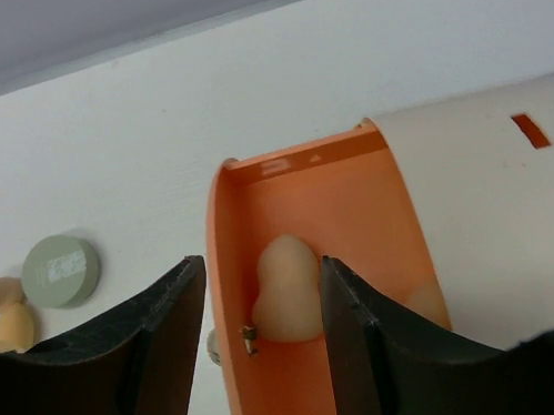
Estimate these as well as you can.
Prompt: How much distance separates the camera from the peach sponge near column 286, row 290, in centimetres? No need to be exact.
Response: 22 centimetres

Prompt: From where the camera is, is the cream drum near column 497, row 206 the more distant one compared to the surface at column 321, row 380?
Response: Nope

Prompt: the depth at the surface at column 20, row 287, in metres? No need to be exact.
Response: 0.46 metres

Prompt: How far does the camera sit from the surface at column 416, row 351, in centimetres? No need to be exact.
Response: 7 centimetres

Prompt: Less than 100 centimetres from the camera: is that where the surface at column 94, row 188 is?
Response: Yep

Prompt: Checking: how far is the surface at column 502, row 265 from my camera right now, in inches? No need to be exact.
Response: 6 inches

